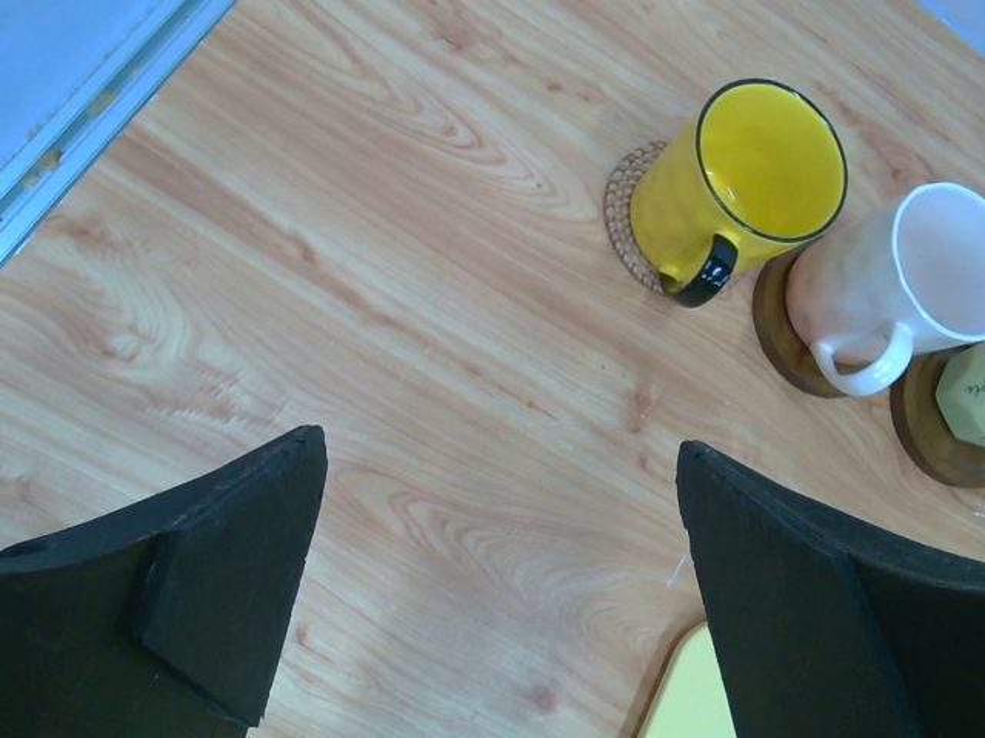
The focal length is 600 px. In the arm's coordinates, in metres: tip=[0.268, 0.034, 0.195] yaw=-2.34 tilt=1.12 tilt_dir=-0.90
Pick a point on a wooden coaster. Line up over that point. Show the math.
Wooden coaster: at (948, 460)
Going straight down, the gripper lands at: (416, 481)
Error right in the image ≈ 0.353 m
Error up in the image ≈ 0.025 m
Image right, in the arm's axes = (cos(yaw), sin(yaw)) = (cos(-2.34), sin(-2.34)) = (-0.696, -0.718)
Image up, in the arm's axes = (-sin(yaw), cos(yaw)) = (0.718, -0.696)
Move = error right × image right + error up × image up = 0.353 × (-0.696, -0.718) + 0.025 × (0.718, -0.696) = (-0.228, -0.271) m
Target = tip + move = (0.268, 0.034) + (-0.228, -0.271) = (0.040, -0.237) m
Distance to move = √((-0.228)² + (-0.271)²) = 0.354 m
Lined up to begin with (within 0.02 m)? 0.354 ≥ 0.02, so no
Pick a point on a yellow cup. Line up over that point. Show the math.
Yellow cup: at (750, 183)
Going straight down, the gripper lands at: (416, 481)
Error right in the image ≈ 0.189 m
Error up in the image ≈ 0.184 m
Image right, in the arm's axes = (cos(yaw), sin(yaw)) = (cos(-2.34), sin(-2.34)) = (-0.696, -0.718)
Image up, in the arm's axes = (-sin(yaw), cos(yaw)) = (0.718, -0.696)
Move = error right × image right + error up × image up = 0.189 × (-0.696, -0.718) + 0.184 × (0.718, -0.696) = (0.001, -0.264) m
Target = tip + move = (0.268, 0.034) + (0.001, -0.264) = (0.269, -0.230) m
Distance to move = √(0.001² + (-0.264)²) = 0.264 m
Lined up to begin with (within 0.02 m)? 0.264 ≥ 0.02, so no
